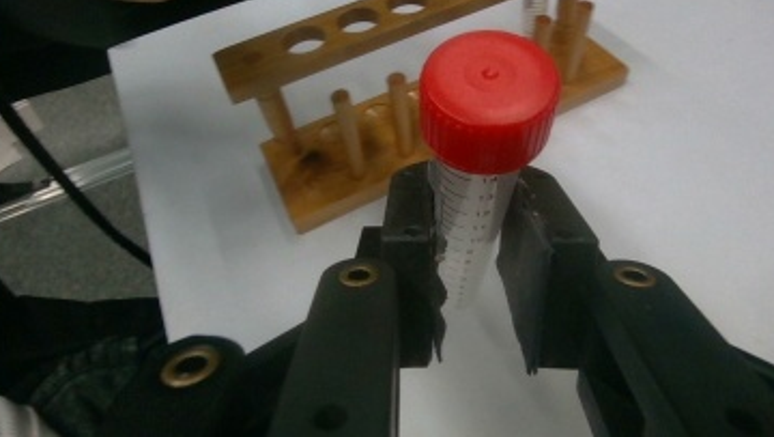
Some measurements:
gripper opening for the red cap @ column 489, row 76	16mm
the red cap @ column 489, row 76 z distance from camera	55mm
